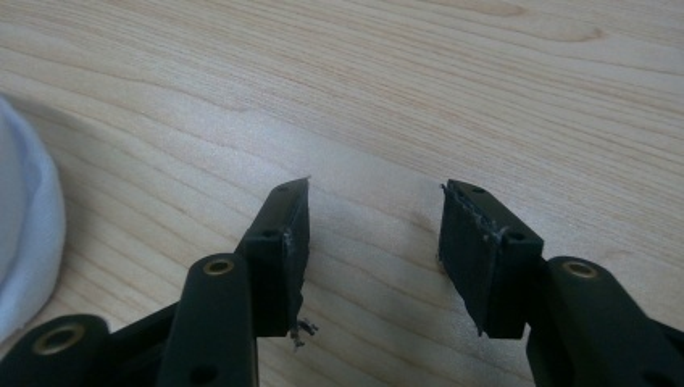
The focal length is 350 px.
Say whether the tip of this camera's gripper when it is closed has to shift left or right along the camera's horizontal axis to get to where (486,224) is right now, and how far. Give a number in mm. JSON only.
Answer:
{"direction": "right", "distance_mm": 21}

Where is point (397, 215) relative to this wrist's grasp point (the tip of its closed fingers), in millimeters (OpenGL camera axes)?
(10, -1, -3)

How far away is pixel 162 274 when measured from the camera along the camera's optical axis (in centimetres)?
10.6

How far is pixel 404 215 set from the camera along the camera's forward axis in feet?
0.379

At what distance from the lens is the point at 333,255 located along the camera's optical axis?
0.360 ft

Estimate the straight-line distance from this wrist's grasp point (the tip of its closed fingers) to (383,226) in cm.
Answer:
0.6

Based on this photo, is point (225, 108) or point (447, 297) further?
point (225, 108)

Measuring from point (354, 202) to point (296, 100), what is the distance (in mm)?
47

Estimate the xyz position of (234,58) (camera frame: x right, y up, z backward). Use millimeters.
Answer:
(-43, 55, -142)

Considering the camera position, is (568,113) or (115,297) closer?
(115,297)

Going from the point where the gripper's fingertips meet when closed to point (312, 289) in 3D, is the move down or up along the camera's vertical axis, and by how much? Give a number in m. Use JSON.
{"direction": "down", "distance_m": 0.022}

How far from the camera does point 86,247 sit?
0.110m

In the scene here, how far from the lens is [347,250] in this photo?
110 millimetres

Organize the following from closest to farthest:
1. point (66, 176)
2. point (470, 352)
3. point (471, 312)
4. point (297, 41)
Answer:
point (471, 312)
point (470, 352)
point (66, 176)
point (297, 41)

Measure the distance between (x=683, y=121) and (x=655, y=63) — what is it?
2.9cm

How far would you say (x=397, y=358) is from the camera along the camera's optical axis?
0.098m

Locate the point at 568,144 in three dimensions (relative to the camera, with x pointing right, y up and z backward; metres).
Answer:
(0.083, 0.018, -0.127)

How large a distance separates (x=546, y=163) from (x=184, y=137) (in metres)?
0.130

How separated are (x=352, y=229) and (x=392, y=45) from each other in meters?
0.082

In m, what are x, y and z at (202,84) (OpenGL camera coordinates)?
(-0.054, 0.042, -0.136)

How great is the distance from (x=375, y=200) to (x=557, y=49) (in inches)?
4.16

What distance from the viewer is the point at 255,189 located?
11.8 centimetres

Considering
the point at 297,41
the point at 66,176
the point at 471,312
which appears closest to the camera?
the point at 471,312

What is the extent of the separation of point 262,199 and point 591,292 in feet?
0.299

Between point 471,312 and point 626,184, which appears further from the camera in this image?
point 626,184

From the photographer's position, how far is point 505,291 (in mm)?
70

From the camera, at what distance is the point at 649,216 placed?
116 mm
